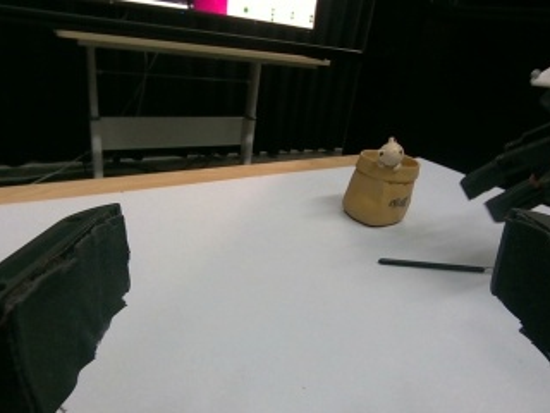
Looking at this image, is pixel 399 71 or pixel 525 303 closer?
pixel 525 303

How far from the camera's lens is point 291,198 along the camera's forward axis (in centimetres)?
49.9

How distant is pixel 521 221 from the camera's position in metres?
0.083

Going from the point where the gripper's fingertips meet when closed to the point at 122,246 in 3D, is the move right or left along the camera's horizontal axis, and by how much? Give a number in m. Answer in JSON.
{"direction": "left", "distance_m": 0.045}

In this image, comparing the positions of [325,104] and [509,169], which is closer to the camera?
[509,169]

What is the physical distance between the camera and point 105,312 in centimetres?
7.9

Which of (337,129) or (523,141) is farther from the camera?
(337,129)

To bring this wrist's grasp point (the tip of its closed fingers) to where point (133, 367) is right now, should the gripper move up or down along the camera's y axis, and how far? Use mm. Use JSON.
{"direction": "down", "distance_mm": 90}

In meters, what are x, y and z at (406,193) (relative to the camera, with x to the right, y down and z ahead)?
(0.158, -0.016, 0.449)

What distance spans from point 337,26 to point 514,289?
275.3 cm

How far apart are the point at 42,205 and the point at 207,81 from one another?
6.183ft

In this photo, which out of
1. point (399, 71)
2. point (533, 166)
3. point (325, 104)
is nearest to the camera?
point (533, 166)

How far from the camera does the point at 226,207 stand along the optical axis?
44.6 cm

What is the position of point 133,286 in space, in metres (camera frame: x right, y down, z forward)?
(-0.112, 0.063, 0.295)

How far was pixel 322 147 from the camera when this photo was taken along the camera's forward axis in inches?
116.98

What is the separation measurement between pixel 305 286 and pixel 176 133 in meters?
1.655

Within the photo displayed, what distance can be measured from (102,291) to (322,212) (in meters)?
0.404

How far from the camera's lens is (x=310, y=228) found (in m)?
0.430

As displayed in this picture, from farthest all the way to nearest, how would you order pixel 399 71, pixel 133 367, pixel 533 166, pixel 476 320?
pixel 399 71, pixel 533 166, pixel 476 320, pixel 133 367

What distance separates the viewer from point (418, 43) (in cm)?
117.3

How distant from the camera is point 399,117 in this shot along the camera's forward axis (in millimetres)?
1263

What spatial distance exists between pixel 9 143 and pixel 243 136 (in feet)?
3.923

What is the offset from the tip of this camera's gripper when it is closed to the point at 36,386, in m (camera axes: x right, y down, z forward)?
(-0.047, 0.021, -0.055)

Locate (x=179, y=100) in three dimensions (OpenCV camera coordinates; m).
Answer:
(-0.531, -0.588, 2.075)

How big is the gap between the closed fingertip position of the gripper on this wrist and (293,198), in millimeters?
387

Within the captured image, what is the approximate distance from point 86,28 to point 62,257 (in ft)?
4.064

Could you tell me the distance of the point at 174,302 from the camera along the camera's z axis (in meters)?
0.285
